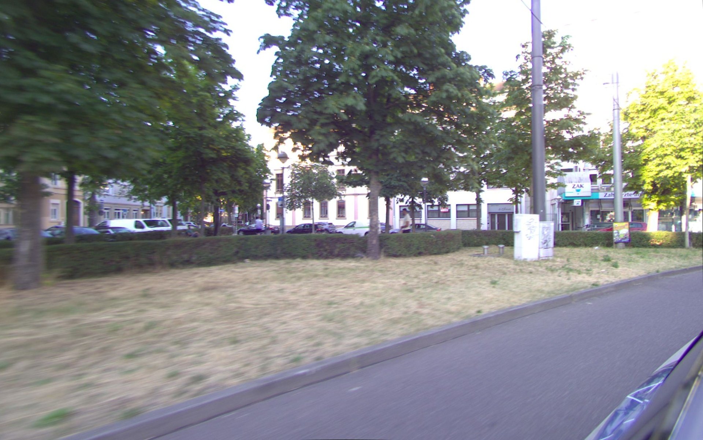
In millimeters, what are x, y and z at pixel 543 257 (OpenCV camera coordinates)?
(6269, 1278, 11573)

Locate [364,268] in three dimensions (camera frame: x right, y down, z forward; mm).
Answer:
(438, 1216, 8781)

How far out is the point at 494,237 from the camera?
56.6ft

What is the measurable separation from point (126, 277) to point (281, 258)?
4773mm

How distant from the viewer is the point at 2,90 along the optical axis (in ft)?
16.6

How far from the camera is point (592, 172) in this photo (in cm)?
3906

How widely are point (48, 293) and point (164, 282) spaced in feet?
5.75

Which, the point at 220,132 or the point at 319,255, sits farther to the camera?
the point at 220,132

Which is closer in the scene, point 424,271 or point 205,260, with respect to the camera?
point 424,271

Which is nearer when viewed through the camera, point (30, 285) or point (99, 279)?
point (30, 285)

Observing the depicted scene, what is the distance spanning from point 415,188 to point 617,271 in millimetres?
17001

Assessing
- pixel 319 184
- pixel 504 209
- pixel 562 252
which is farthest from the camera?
pixel 504 209

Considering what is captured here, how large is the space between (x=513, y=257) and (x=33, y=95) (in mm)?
11864

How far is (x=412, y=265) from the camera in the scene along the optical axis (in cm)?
928

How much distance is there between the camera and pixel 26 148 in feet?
17.2

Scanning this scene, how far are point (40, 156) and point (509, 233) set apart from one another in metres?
17.3

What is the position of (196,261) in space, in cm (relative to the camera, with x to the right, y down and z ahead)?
(-412, 119, 995)

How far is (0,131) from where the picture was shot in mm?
5324

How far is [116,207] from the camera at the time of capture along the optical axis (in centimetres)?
4924

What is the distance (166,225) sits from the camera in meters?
25.7

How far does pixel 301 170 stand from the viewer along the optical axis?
33.2 m

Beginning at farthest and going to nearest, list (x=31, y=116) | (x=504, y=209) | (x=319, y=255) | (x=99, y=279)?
(x=504, y=209) > (x=319, y=255) > (x=99, y=279) > (x=31, y=116)

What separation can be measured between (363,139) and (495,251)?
6.19 metres
